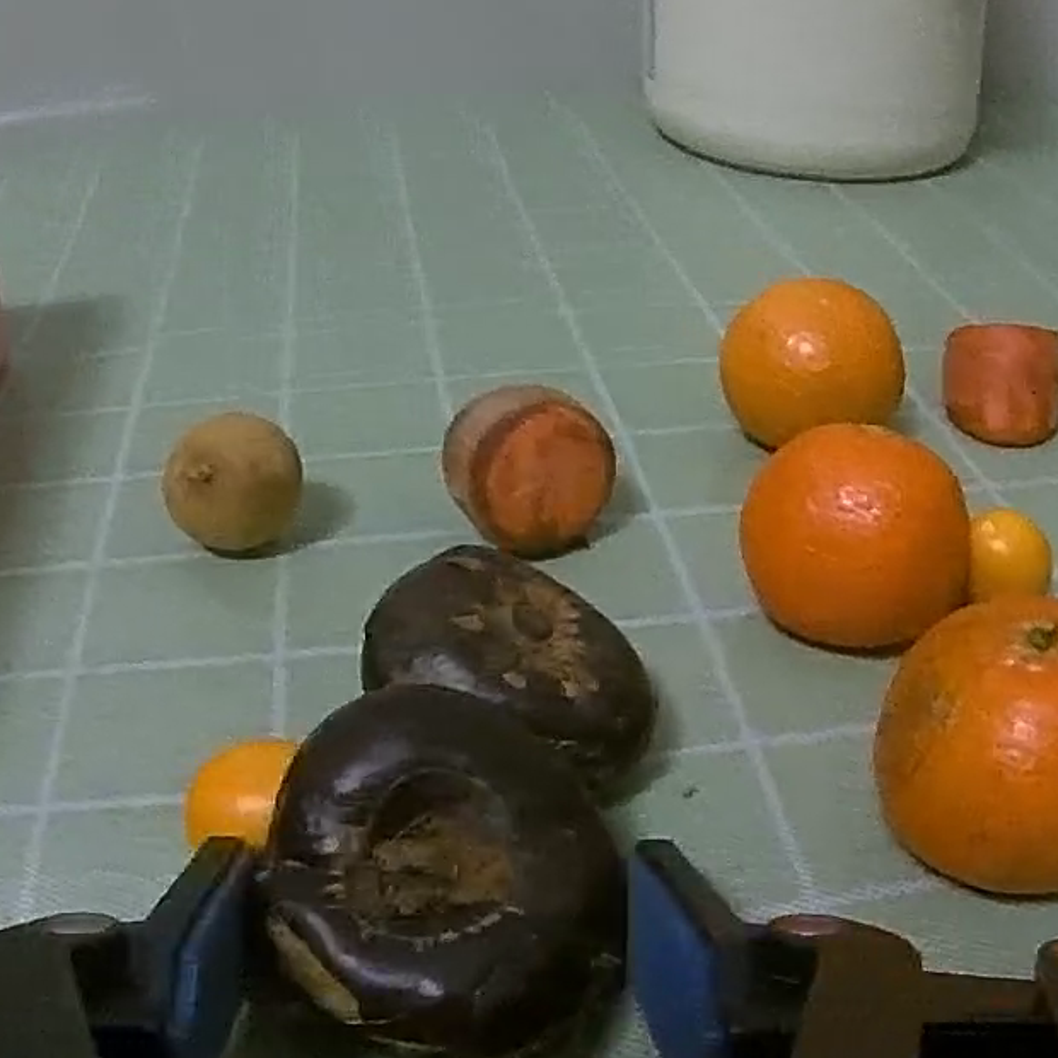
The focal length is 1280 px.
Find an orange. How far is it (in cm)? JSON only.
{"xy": [855, 534], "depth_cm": 19.7}
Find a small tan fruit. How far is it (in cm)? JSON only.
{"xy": [231, 482], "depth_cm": 23.2}
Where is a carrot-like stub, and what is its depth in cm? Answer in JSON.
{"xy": [1007, 374], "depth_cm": 26.5}
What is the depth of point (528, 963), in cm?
13.5
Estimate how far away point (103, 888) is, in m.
0.176
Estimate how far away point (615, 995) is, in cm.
15.6
